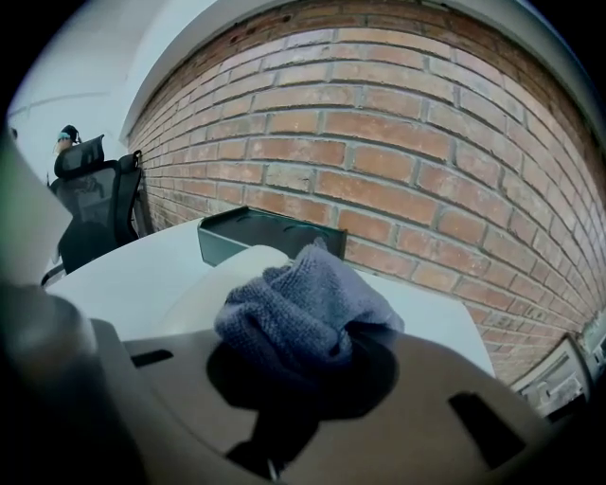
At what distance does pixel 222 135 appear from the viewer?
0.315 metres

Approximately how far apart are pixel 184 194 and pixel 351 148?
0.644 m

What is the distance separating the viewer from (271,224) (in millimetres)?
270

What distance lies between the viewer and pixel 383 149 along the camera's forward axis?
0.667ft

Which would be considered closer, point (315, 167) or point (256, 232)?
point (256, 232)

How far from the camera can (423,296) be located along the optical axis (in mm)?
240

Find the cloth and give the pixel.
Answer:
[303, 312]

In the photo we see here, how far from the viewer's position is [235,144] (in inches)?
12.14

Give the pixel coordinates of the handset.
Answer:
[222, 279]

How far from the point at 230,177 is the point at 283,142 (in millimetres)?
185

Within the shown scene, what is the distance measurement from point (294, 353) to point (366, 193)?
25.8 centimetres

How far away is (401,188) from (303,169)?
0.190 meters

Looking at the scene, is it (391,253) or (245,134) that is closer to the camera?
(391,253)

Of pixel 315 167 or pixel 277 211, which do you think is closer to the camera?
pixel 315 167

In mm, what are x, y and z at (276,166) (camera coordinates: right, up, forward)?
(-63, 165, 290)

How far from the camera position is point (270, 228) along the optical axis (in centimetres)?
25.5

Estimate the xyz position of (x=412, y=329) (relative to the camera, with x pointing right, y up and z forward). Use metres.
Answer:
(0.169, -0.140, 0.175)

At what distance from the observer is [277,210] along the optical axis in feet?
1.071

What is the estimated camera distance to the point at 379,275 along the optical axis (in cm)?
28.3
